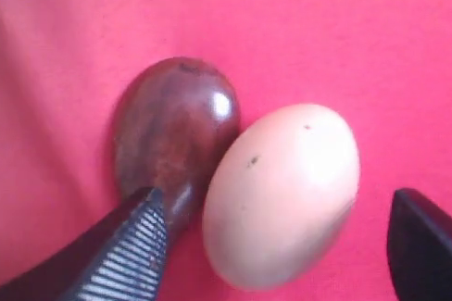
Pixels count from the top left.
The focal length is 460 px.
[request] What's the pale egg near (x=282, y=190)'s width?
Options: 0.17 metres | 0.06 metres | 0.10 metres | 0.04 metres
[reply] 0.04 metres
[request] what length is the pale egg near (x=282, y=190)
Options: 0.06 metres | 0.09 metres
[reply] 0.06 metres
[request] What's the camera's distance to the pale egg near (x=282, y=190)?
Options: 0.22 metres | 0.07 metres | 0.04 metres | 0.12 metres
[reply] 0.12 metres
